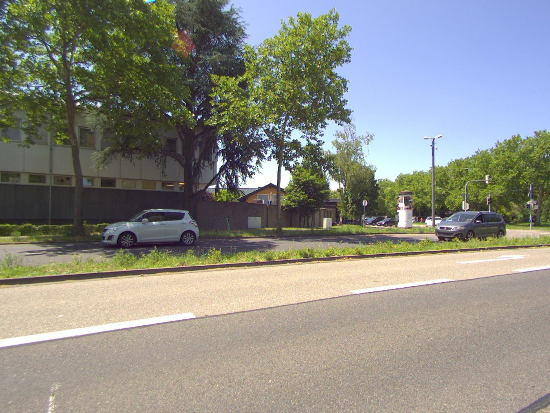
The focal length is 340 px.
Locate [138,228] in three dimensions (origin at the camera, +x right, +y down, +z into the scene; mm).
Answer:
(-5354, 809, 12983)

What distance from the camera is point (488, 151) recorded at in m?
75.4

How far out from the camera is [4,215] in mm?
21704

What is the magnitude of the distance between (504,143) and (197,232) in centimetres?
7028

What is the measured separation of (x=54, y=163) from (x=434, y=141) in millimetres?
39836

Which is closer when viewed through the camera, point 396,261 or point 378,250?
point 396,261

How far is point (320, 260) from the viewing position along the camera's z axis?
9974mm

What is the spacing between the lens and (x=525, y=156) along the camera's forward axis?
59.4 m

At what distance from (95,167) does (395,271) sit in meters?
22.9

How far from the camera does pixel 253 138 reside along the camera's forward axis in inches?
816

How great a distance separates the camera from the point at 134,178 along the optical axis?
26143 millimetres

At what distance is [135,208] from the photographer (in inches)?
1029

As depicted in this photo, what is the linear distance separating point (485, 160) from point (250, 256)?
77835 mm

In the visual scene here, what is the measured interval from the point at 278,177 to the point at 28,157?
16.9 m

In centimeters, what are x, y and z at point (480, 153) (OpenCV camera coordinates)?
(4236, -1052, 7213)

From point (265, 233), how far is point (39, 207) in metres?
16.2

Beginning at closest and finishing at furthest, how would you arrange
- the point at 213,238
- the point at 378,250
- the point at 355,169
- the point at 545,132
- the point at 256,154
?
the point at 378,250 < the point at 213,238 < the point at 256,154 < the point at 355,169 < the point at 545,132

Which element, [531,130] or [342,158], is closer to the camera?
[342,158]

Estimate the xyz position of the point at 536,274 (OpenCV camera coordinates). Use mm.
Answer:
(6302, 1588, 8474)

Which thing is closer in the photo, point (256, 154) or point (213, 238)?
point (213, 238)

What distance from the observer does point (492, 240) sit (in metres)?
16.1

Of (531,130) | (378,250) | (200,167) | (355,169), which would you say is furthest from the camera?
(531,130)

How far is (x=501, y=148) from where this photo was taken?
6485 cm
